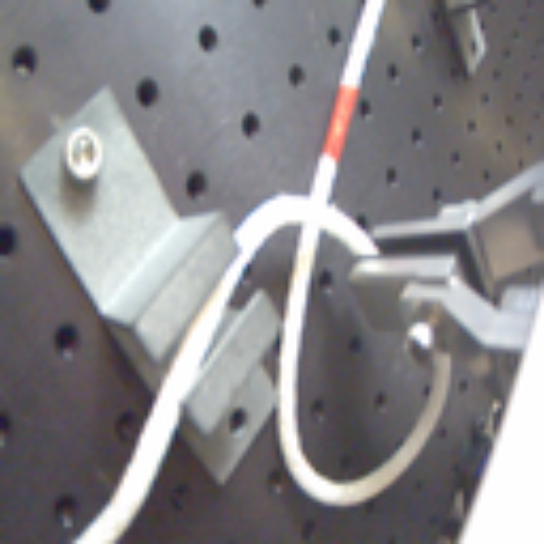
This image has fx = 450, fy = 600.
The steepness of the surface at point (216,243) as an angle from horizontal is 2 degrees.
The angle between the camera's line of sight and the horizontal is 54 degrees.
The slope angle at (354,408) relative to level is 0 degrees.
